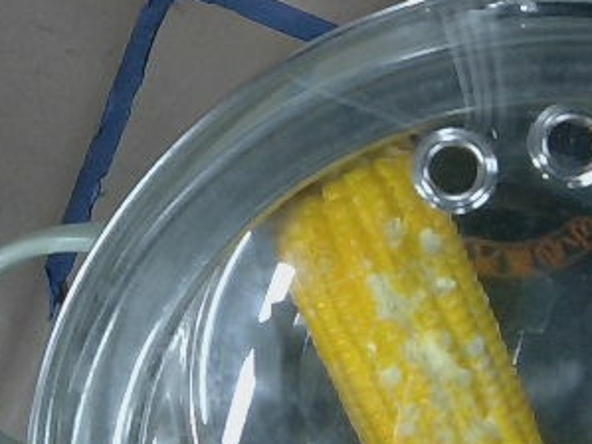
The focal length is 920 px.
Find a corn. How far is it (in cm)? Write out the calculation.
Pixel: (389, 294)
Opposite edges: (333, 382), (490, 310)
Size in the image = √((490 − 333)² + (382 − 310)²) = 173 px
True size ≈ 4.7 cm
Depth = focal length × true size / size in the image = 920 × 4.7 / 173 = 25.0 cm
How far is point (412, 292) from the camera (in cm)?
24.2
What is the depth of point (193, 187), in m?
0.206
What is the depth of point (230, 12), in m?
0.333
